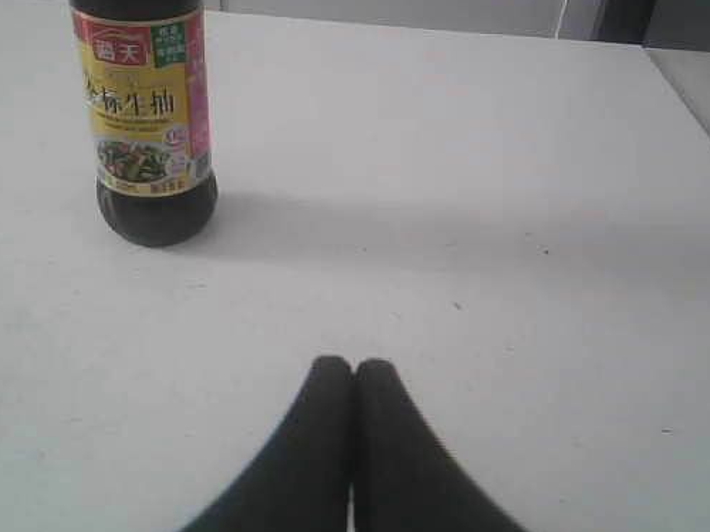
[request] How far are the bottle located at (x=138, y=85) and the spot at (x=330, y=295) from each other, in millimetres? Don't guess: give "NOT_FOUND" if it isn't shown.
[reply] Roughly 143mm
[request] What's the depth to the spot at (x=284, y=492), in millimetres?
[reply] Roughly 77mm
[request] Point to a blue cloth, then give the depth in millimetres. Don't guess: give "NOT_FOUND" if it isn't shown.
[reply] NOT_FOUND
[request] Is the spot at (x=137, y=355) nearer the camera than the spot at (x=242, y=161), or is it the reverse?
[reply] The spot at (x=137, y=355)
